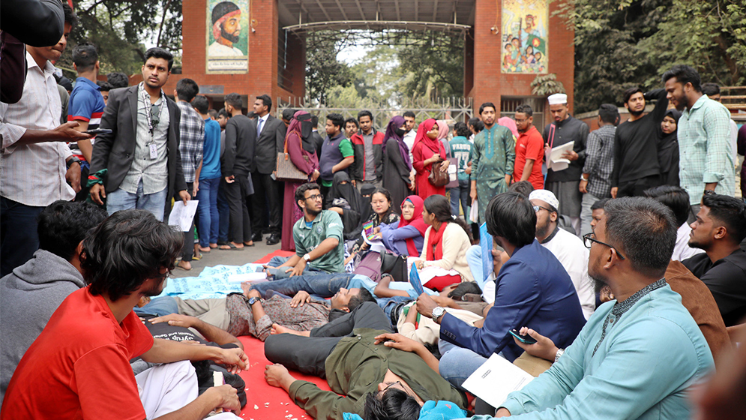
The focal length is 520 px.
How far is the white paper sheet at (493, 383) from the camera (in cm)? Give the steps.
Edge pixels: (462, 386), (533, 377)
Physical size ≈ 30.7 cm
Size in the image = √((533 - 462)² + (386 - 377)²) = 72 px
Distance from the camera = focal length × physical size / size in the image = 520 × 30.7 / 72 = 221.7 cm
